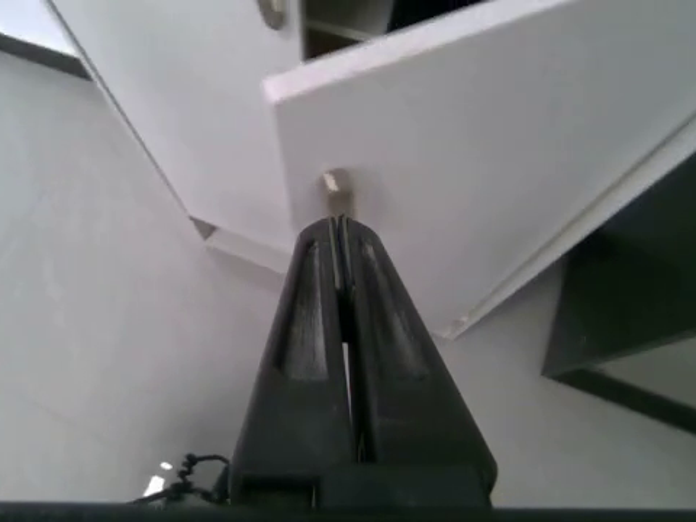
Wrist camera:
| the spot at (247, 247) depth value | 103.7 centimeters |
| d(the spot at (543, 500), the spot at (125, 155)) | 118.0 centimeters |
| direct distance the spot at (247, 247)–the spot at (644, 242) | 72.5 centimeters |
